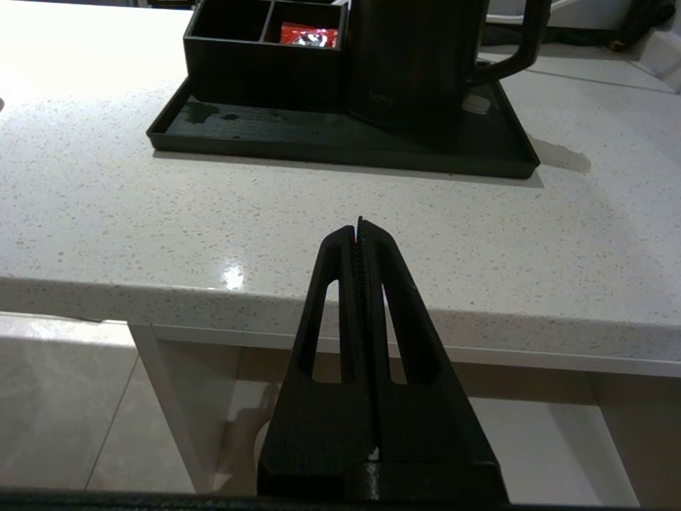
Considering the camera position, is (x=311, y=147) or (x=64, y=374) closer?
(x=311, y=147)

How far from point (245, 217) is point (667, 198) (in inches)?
13.48

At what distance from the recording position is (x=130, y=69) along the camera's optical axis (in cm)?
51.2

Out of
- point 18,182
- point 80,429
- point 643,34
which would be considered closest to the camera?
point 18,182

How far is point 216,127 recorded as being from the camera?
0.434 metres

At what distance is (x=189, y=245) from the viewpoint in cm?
32.2

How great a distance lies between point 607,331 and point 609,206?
120 millimetres

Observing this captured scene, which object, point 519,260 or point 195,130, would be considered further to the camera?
point 195,130

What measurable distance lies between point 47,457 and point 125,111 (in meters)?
1.022

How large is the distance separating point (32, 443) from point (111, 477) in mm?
233

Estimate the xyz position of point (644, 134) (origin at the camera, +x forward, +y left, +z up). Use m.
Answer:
(0.463, -0.298, 0.119)

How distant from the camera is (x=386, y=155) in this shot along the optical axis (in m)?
0.393

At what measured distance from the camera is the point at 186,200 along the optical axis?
1.167 ft

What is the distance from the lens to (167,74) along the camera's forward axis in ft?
1.660

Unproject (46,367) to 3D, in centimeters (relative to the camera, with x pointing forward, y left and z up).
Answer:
(123.4, 82.2, -31.4)

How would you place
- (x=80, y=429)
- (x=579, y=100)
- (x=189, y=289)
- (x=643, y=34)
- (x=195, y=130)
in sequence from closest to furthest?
(x=189, y=289) → (x=195, y=130) → (x=579, y=100) → (x=643, y=34) → (x=80, y=429)

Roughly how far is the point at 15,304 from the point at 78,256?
6.0cm

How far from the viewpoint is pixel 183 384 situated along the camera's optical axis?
42.4cm

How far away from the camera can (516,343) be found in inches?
12.42

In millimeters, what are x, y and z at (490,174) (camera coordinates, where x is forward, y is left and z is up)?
(396, -126, 68)

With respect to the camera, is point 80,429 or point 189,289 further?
point 80,429

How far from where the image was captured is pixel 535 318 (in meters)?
0.298

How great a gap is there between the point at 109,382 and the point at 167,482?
328 millimetres
